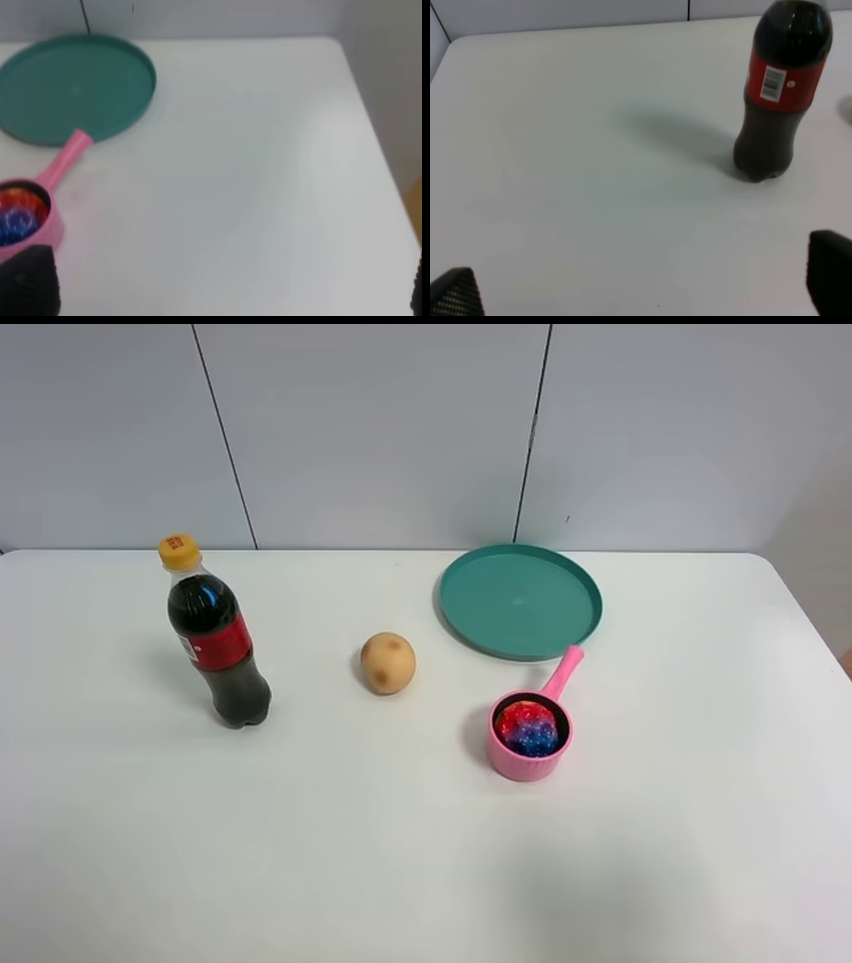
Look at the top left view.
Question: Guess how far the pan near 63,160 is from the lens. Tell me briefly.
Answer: Depth: 467 millimeters.

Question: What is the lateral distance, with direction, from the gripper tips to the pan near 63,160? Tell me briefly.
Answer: About 180 millimeters to the left, I think.

